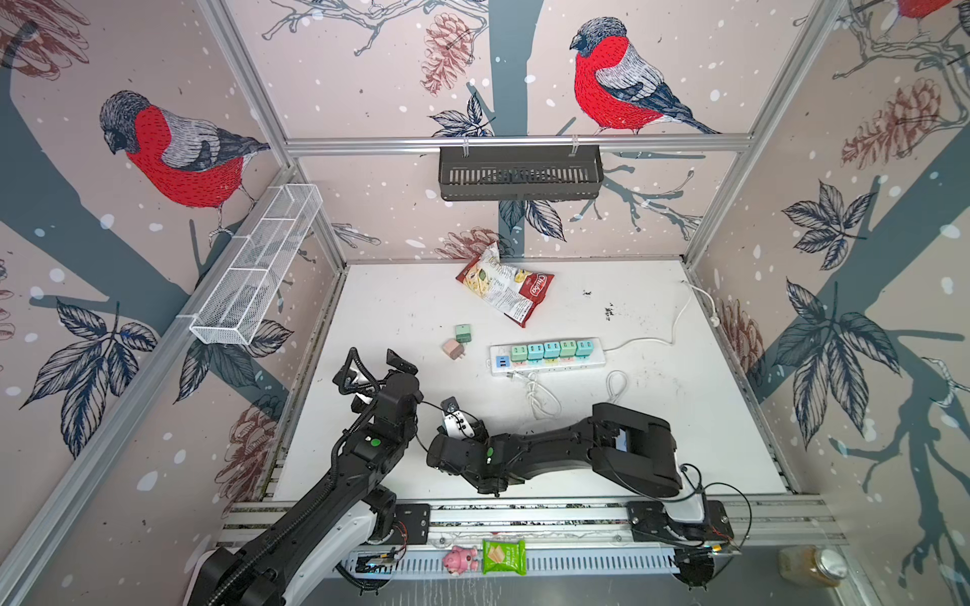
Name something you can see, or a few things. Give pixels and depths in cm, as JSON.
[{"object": "black hanging wire basket", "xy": [525, 172], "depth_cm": 107.6}, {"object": "green snack packet", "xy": [497, 555], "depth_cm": 70.0}, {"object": "white wire mesh shelf", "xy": [233, 306], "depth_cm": 72.5}, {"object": "pink toy pig", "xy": [458, 561], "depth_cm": 68.8}]
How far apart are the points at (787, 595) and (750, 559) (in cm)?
7.0
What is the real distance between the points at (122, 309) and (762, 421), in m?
1.343
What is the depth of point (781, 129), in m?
0.896
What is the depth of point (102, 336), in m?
0.535
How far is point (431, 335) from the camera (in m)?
1.062
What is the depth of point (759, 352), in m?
0.945
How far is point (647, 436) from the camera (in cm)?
51.2
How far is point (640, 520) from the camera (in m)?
0.744
